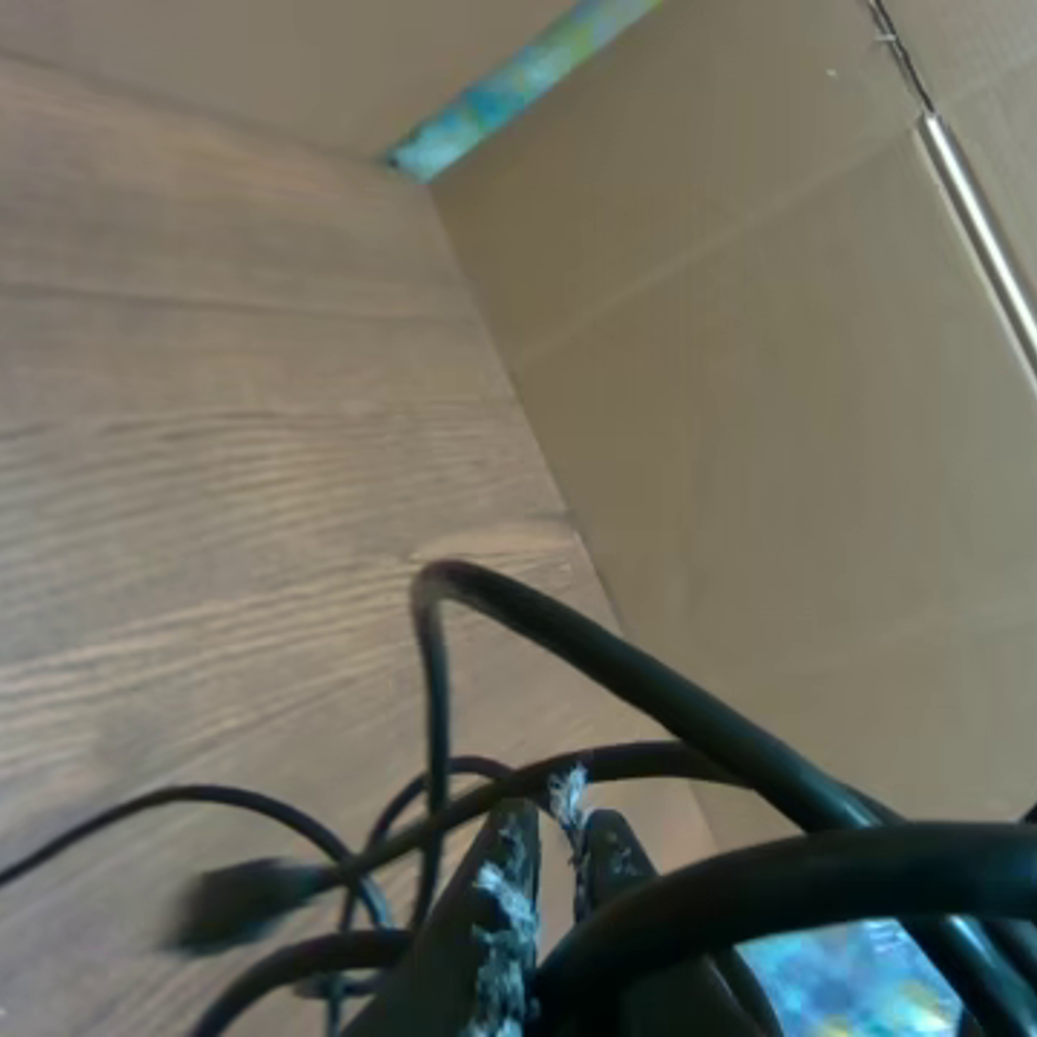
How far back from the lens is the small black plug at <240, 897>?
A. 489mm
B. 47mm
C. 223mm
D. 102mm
A
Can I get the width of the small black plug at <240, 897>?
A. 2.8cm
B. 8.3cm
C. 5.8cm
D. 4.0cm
D
